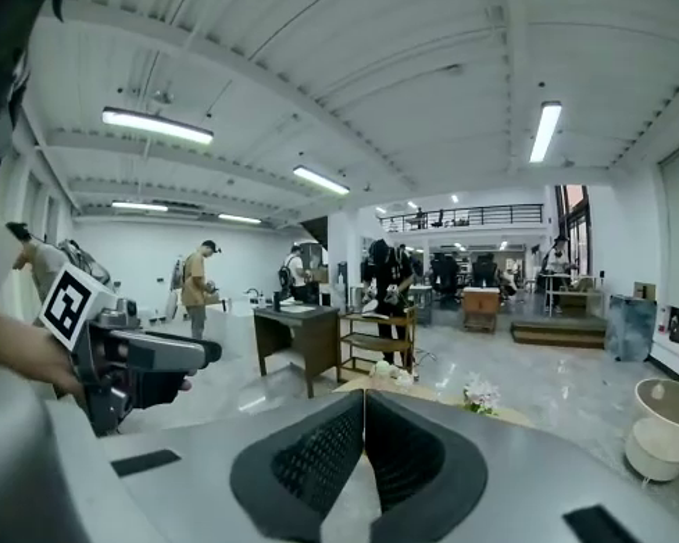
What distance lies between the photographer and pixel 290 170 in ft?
11.197

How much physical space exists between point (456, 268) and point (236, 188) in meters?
4.842

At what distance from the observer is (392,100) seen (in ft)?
5.942

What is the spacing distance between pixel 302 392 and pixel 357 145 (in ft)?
9.336

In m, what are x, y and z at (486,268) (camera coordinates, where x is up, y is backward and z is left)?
(0.096, -3.480, -2.837)

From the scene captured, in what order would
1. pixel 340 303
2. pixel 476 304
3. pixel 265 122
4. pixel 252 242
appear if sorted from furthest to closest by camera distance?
pixel 252 242, pixel 340 303, pixel 476 304, pixel 265 122

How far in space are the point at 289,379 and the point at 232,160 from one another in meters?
3.198

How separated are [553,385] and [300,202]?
5.521 metres

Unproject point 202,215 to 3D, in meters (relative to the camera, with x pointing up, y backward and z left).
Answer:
(1.484, -5.096, 3.628)

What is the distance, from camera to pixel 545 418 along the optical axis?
2.863 ft

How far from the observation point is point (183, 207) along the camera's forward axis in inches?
175.71

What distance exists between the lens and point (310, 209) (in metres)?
5.321

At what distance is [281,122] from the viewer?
2229mm

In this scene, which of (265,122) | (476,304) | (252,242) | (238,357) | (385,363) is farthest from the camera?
(252,242)

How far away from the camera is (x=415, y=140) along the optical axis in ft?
8.122

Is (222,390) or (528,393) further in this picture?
(222,390)

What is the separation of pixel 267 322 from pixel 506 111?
3.456 m

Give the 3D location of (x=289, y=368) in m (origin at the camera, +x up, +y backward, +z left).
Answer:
(-1.105, -2.265, 0.597)

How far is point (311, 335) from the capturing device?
1.677m

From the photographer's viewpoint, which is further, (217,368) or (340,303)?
(340,303)

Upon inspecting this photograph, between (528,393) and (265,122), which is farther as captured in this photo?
(265,122)

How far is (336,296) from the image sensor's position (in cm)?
479.6

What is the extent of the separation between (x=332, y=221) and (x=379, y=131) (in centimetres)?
306.0
